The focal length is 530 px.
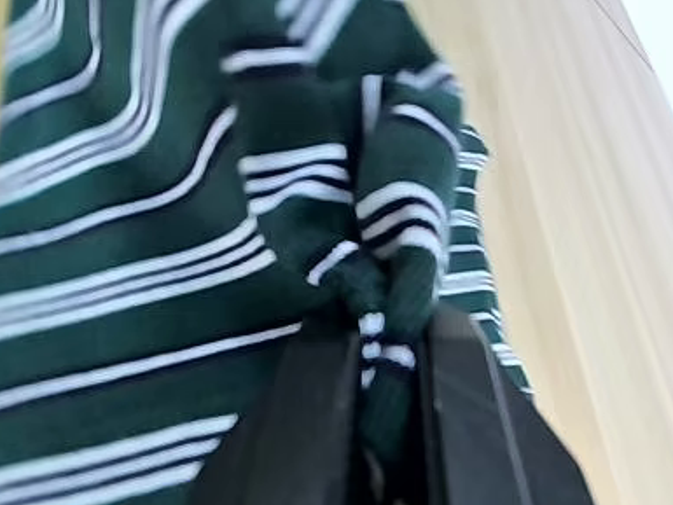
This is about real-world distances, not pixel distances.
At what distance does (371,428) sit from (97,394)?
0.071 meters

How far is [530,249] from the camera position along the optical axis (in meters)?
0.332

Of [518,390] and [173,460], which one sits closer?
[518,390]

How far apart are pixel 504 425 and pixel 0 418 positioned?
0.109 meters

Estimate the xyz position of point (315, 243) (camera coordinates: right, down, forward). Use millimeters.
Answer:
(-3, -1, 85)

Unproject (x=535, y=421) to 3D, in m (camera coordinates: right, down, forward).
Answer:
(0.024, 0.021, 0.063)

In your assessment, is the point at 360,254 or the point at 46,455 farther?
the point at 46,455

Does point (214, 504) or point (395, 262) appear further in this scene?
point (395, 262)

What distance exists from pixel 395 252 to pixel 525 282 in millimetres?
256

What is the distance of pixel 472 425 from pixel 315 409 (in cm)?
1.9

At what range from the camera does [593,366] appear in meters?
0.326

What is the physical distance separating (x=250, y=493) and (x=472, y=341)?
0.034 m

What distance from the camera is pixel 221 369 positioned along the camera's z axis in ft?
0.342

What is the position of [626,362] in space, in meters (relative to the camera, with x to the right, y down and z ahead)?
(0.196, 0.075, 0.355)

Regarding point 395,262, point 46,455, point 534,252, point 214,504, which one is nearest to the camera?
point 214,504

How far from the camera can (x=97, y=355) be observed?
11.6 centimetres

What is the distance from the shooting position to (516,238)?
1.069 feet

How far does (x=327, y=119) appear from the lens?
0.094m

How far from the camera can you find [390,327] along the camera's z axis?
0.075 meters

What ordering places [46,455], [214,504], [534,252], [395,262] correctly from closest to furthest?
[214,504]
[395,262]
[46,455]
[534,252]

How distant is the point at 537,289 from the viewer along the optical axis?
12.56 inches

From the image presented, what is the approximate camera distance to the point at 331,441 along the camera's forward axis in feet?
0.200

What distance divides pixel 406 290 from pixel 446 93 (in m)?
0.045
